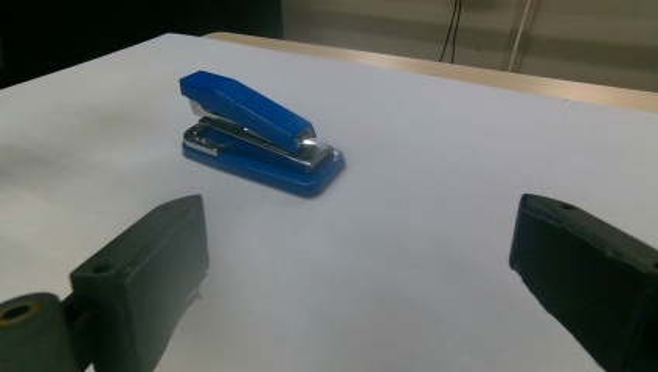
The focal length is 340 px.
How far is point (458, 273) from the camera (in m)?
0.17
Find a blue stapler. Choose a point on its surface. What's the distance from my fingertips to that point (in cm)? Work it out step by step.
Where the fingertips would meet: pixel (354, 211), depth ≈ 11.2 cm
Blue stapler: pixel (247, 138), depth ≈ 24.5 cm
Forward = object depth - fingertip depth = 24.5 - 11.2 = 13.3 cm
Right of the fingertips ≈ -6.7 cm
Down from the fingertips ≈ -4.3 cm
Total distance = √(forward² + right² + down²) = √(13.3² + (-6.7)² + (-4.3)²) = 15.5 cm
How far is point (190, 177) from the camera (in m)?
0.25
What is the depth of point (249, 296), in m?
0.17
